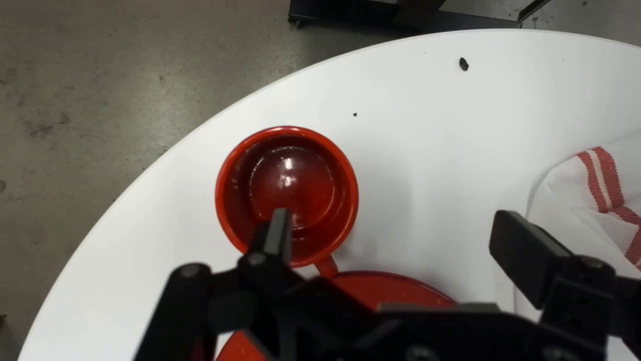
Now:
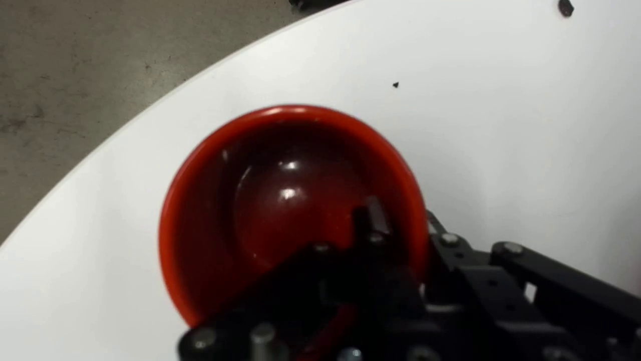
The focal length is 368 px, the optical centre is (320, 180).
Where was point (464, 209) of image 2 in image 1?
[402, 193]
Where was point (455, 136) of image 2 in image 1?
[395, 147]
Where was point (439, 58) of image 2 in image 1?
[385, 97]
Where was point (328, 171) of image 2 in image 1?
[312, 169]
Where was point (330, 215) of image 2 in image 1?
[314, 196]
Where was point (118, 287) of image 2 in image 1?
[178, 245]
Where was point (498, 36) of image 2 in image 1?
[422, 82]
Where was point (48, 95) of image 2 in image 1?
[72, 103]
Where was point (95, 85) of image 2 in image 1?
[115, 95]
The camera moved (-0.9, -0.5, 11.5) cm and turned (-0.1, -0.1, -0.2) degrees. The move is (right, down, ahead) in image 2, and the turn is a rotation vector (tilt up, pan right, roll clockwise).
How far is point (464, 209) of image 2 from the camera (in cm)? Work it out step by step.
Match in image 1: (402, 193)
Lens distortion: small
Corrected for the turn = (402, 193) rotated by (0.1, 0.1, 0.2) degrees = (403, 193)
Disparity in x = 403 − 464 = -61 px
Pixels from centre = 403 − 320 = 83 px
Depth = (focal length × move right − pixels from centre × move ahead) / disparity = (368 × (-0.9) − 83 × 11.5) / (-61) = (-331.2 − 954.5) / (-61) = -1285.7 / (-61) = 21.1 cm
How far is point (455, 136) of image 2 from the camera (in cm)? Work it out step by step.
Match in image 1: (395, 147)
Lens distortion: small
Corrected for the turn = (395, 147) rotated by (0.1, 0.1, 0.2) degrees = (396, 147)
Disparity in x = 396 − 455 = -59 px
Pixels from centre = 396 − 320 = 76 px
Depth = (focal length × move right − pixels from centre × move ahead) / disparity = (368 × (-0.9) − 76 × 11.5) / (-59) = (-331.2 − 874) / (-59) = -1205.2 / (-59) = 20.4 cm
